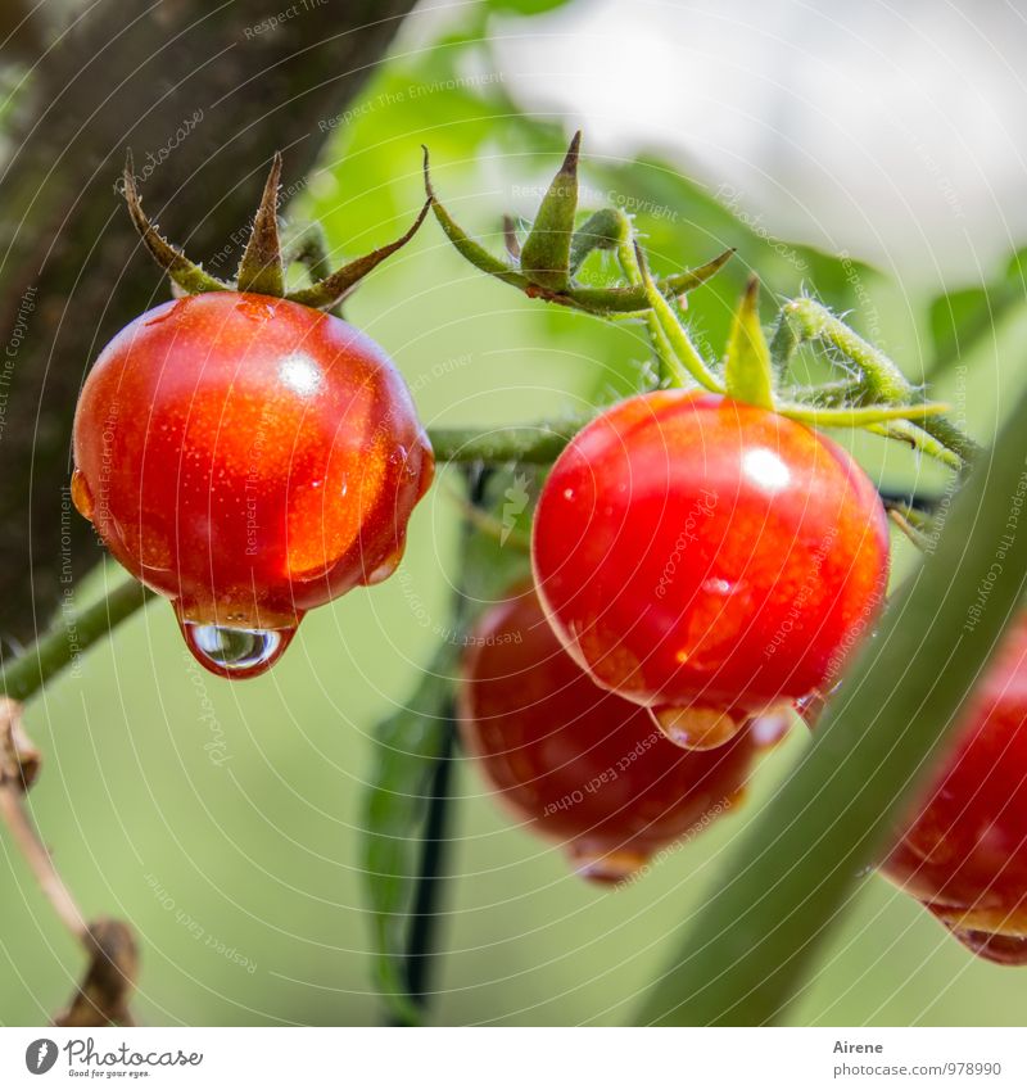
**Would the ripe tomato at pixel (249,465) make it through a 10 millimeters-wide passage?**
Nope

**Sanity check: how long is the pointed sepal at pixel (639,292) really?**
14 millimeters

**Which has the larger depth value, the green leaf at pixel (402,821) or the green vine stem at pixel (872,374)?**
The green leaf

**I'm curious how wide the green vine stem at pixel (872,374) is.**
3 millimeters

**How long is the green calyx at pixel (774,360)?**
26 millimeters

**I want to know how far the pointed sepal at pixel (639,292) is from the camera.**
149 millimeters

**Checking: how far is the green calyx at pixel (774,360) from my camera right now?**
153 millimeters

